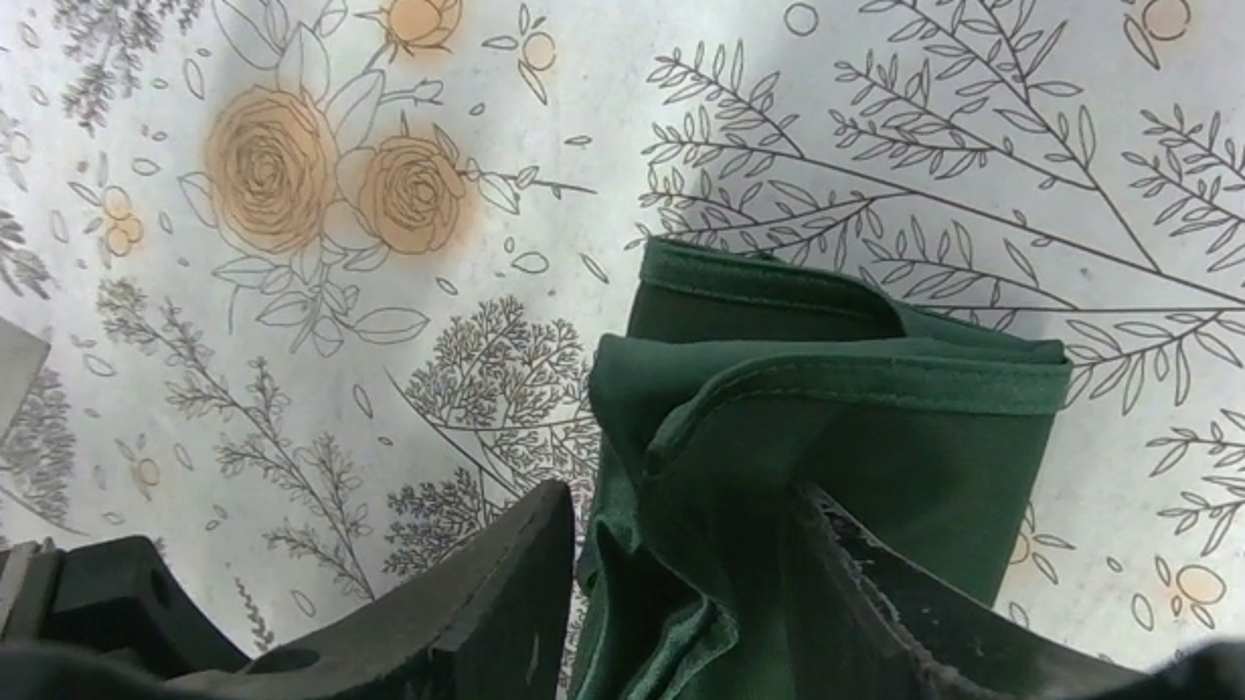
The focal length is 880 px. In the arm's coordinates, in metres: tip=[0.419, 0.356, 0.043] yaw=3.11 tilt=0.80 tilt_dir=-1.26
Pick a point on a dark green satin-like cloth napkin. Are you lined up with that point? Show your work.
Dark green satin-like cloth napkin: pixel (780, 381)
Where the gripper would land if lowered vertically: (673, 499)
Gap right in the picture: about 0.020 m
Gap up in the picture: about 0.022 m
Picture right, in the arm's axes = (cos(yaw), sin(yaw)) = (cos(3.11), sin(3.11)) = (-1.000, 0.032)
Picture up, in the arm's axes = (-sin(yaw), cos(yaw)) = (-0.032, -1.000)
Move = gap right * picture right + gap up * picture up = 0.020 * (-1.000, 0.032) + 0.022 * (-0.032, -1.000) = (-0.021, -0.021) m
New position = tip + move = (0.419, 0.356) + (-0.021, -0.021) = (0.398, 0.335) m
Distance to move = sqrt((-0.021)^2 + (-0.021)^2) = 0.030 m
Lined up (within 0.02 m)? 0.030 >= 0.02, so no
